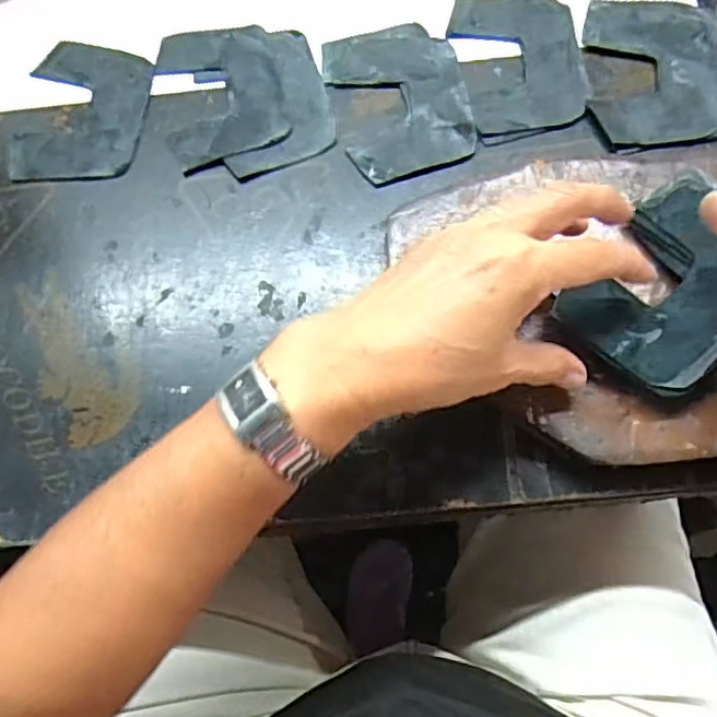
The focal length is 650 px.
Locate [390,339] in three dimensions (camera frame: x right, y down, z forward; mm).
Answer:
(13, -7, 253)

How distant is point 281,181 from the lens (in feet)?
1.275

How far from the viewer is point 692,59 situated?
0.403 meters

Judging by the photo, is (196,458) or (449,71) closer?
(196,458)

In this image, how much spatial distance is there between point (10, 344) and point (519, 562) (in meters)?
0.334

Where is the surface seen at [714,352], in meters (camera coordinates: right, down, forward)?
(0.172, -0.003, 0.312)

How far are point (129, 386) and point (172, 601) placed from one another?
0.135 m

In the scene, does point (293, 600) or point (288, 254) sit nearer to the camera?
point (288, 254)

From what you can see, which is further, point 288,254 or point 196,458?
point 288,254

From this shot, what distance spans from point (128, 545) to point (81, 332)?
0.520 feet

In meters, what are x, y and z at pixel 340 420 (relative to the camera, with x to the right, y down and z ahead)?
(-0.007, 0.024, 0.253)

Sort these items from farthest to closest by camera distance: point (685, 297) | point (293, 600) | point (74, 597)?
point (293, 600) → point (685, 297) → point (74, 597)

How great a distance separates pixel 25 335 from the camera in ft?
1.182

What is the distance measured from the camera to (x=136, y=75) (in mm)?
407

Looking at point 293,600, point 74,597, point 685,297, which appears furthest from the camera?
point 293,600

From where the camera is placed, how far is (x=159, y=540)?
0.246m

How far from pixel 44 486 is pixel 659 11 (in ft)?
1.523

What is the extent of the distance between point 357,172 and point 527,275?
16.9 centimetres

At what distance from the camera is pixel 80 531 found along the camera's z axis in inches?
9.85

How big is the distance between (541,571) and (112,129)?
0.385m

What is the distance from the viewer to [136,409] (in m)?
0.346

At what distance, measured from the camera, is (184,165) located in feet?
1.280

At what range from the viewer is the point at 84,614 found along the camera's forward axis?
0.792ft
